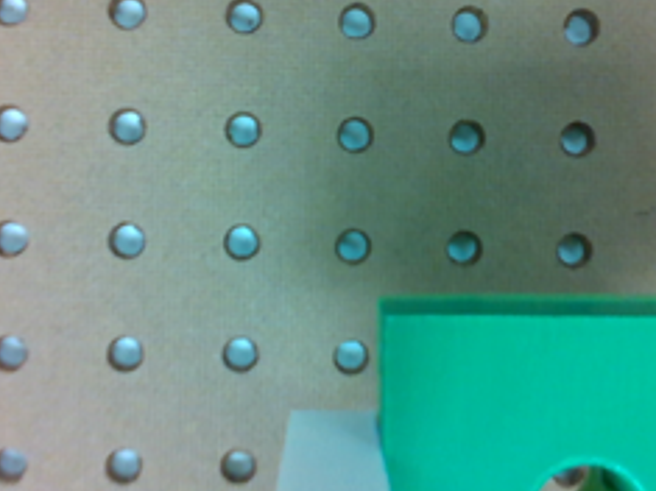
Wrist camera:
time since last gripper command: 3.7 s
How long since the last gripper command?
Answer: It has been 3.7 s since the last gripper command.
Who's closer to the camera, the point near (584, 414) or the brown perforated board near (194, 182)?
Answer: the point near (584, 414)
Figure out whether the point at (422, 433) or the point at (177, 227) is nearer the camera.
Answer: the point at (422, 433)
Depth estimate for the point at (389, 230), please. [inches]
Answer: around 7.6 inches
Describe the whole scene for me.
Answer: A tan-grey board with a regular grid of round holes fills most of the view, and pale blue shows through the holes. A bright green piece with a rounded opening sits at the lower right, with a pale grey piece just to its left at the bottom edge.
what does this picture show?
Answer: It shows a close view of a perforated board with a bright green object and a pale grey piece along the bottom.
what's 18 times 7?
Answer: 18 times 7 is 126.
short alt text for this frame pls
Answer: Green part in front of a pegboard
